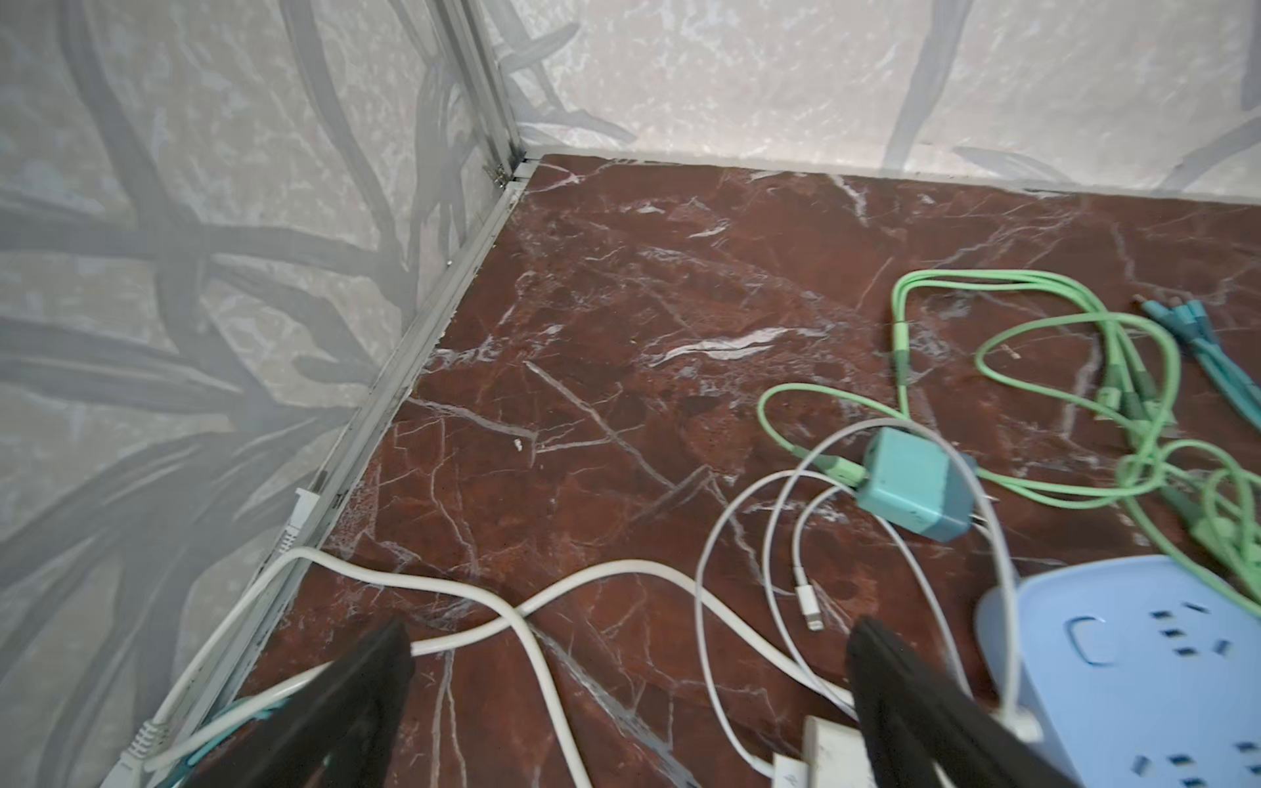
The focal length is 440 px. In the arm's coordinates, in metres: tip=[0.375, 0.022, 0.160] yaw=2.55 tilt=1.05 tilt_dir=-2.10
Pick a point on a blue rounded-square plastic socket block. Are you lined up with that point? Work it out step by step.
Blue rounded-square plastic socket block: at (1118, 655)
Going straight down, the gripper lands at: (655, 679)
Error right in the image ≈ 0.190 m
Error up in the image ≈ 0.002 m
Image right, in the arm's axes = (cos(yaw), sin(yaw)) = (cos(2.55), sin(2.55)) = (-0.830, 0.558)
Image up, in the arm's axes = (-sin(yaw), cos(yaw)) = (-0.558, -0.830)
Move = error right · image right + error up · image up = 0.190 · (-0.830, 0.558) + 0.002 · (-0.558, -0.830) = (-0.159, 0.104) m
Goal = tip + move = (0.375, 0.022) + (-0.159, 0.104) = (0.216, 0.126) m
Distance to move = √((-0.159)² + 0.104²) = 0.190 m
Lined up (within 0.02 m)? 0.190 ≥ 0.02, so no
